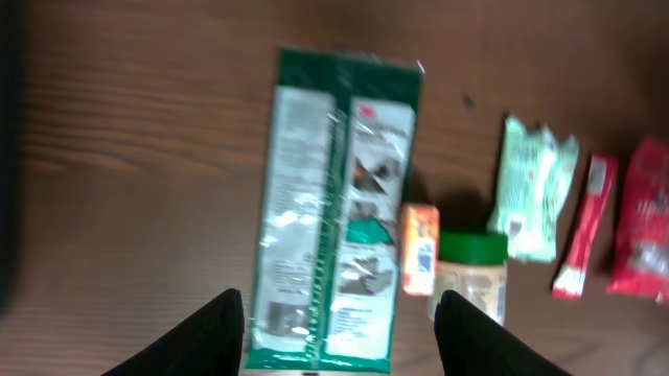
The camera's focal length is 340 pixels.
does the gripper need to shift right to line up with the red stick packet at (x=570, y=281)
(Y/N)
Y
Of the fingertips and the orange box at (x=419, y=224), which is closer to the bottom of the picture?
the fingertips
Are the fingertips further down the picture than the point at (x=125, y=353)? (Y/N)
N
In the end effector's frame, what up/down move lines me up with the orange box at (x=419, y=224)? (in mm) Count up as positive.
-80
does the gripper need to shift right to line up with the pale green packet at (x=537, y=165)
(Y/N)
Y
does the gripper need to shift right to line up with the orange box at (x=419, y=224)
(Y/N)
Y
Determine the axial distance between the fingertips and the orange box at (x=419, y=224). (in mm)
172
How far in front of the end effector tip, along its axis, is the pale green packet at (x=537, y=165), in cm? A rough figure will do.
23
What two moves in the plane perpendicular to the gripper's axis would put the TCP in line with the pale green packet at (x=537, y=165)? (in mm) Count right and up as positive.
[194, -51]
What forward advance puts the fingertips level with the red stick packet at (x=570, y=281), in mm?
207
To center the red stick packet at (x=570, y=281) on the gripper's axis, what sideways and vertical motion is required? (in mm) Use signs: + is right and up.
[247, -173]
